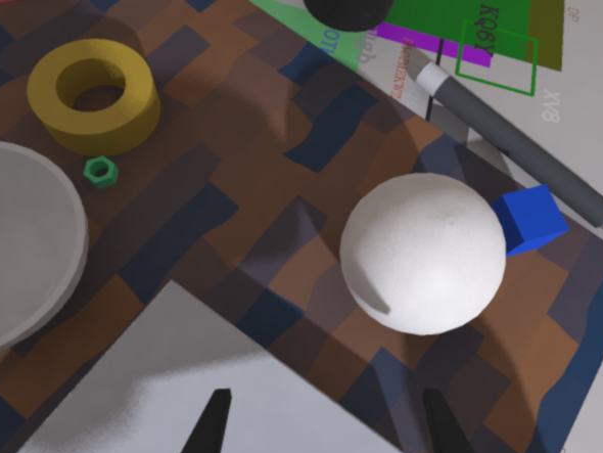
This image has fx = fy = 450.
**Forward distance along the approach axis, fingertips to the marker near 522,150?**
13.5 cm.

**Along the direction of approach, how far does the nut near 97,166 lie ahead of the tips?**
10.9 cm.

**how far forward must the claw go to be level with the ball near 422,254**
3.5 cm.

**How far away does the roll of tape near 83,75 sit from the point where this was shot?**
22.8 cm.

